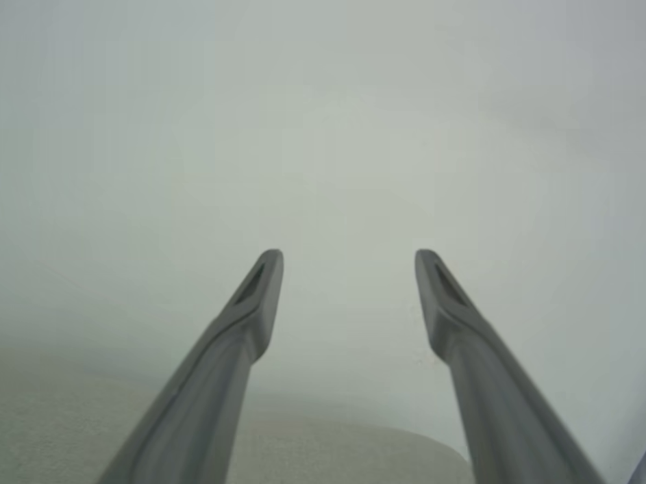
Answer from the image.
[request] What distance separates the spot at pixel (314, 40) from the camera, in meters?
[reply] 0.490
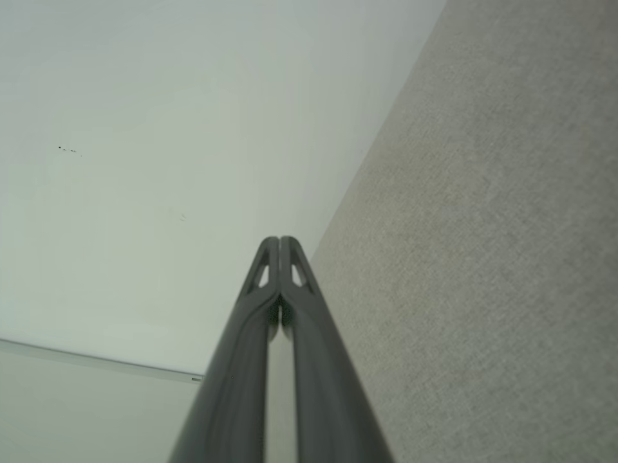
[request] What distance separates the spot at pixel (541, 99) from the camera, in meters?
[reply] 0.188
